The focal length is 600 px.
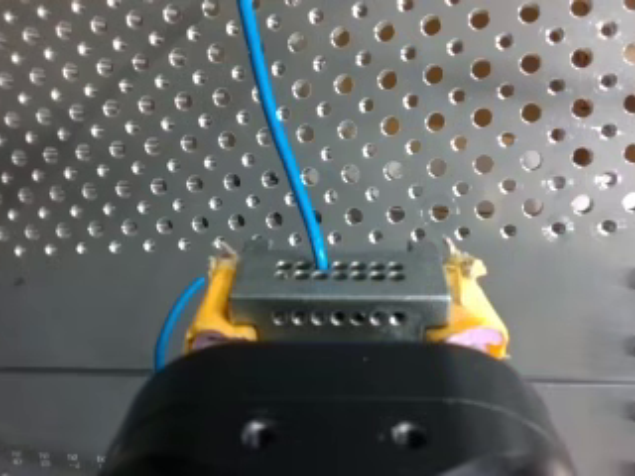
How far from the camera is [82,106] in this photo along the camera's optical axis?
1.093 feet

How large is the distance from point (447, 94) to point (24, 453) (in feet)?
1.102

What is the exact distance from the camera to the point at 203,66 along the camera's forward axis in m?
0.310

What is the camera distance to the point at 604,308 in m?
0.273

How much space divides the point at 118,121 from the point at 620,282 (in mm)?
266

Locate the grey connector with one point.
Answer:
(336, 298)

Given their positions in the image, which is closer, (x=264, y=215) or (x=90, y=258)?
(x=264, y=215)

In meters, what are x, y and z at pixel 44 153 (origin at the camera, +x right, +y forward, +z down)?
(-0.153, 0.345, -0.047)

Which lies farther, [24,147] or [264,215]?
[24,147]

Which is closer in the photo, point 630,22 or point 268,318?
point 268,318

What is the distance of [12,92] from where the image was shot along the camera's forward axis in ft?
1.130

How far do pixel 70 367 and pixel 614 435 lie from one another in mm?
302

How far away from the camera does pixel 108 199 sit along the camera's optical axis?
33.9 cm

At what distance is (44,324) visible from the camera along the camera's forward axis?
14.33 inches

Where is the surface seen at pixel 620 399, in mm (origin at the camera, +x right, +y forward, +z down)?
(143, 276, 76)

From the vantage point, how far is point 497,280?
0.934 ft

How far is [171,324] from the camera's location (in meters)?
0.336

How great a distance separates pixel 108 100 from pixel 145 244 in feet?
0.262
